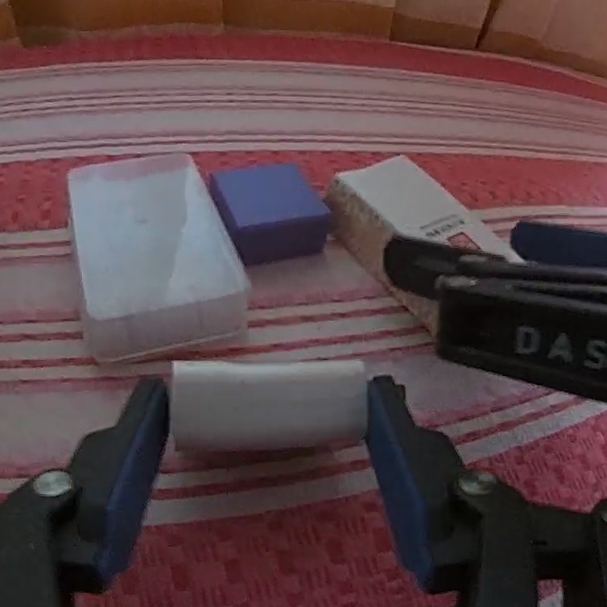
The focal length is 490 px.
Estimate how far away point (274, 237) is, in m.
0.182
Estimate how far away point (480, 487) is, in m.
0.072
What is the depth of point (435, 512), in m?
0.071
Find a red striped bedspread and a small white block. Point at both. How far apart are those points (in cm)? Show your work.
Red striped bedspread: at (279, 583), depth ≈ 10.8 cm
Small white block: at (267, 407), depth ≈ 11.0 cm
Difference across the image ≈ 5.0 cm
Depth difference = 11.0 - 10.8 = 0.2 cm
Distance = √(difference across the image² + depth difference²) = √(5.0² + 0.2²) = 5.0 cm
